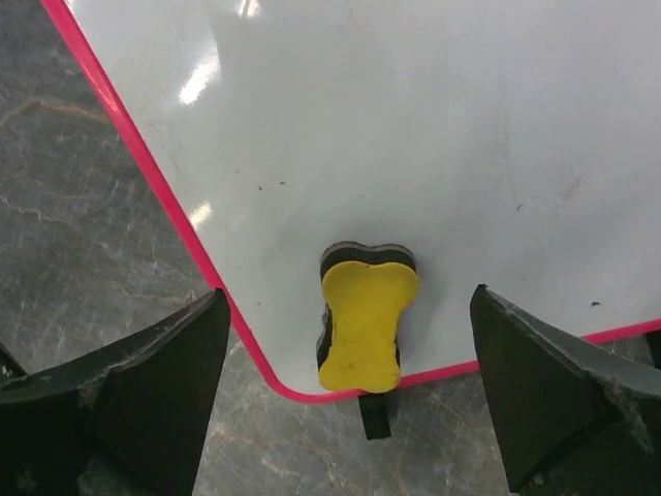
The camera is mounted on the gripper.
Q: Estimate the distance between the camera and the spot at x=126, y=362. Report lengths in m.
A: It's roughly 0.088m from the lens.
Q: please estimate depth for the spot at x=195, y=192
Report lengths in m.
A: The camera is 0.170m from the spot at x=195, y=192.
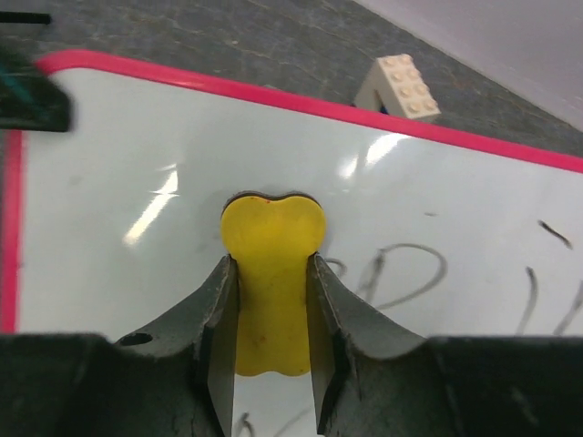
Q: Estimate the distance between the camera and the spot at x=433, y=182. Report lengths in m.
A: It's roughly 0.150m from the lens.
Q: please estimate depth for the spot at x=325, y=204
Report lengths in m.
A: The camera is 0.149m from the spot at x=325, y=204.
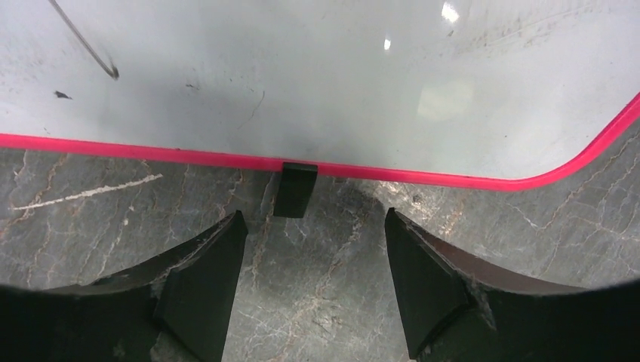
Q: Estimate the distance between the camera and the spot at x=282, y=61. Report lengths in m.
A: It's roughly 0.095m from the lens.
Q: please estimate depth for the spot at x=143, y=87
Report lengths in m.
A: The camera is 0.102m from the spot at x=143, y=87.
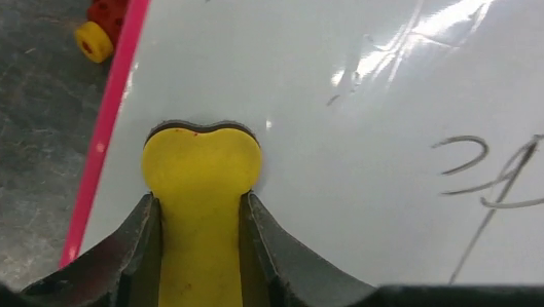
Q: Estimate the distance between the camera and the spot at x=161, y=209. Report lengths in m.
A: It's roughly 0.135m from the lens.
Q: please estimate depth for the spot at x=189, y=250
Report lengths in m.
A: The camera is 0.139m from the spot at x=189, y=250.
